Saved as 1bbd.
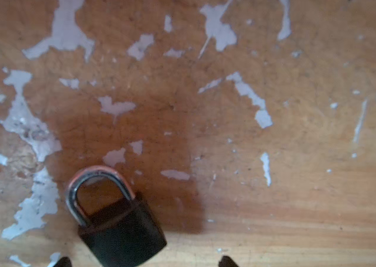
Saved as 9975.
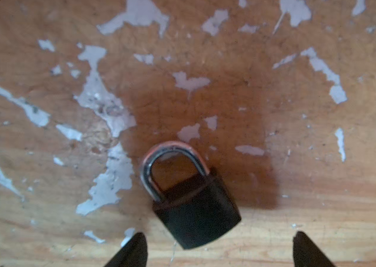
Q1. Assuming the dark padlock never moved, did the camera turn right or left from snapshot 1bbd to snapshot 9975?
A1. left

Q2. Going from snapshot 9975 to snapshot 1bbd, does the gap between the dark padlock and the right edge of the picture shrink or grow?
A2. grow

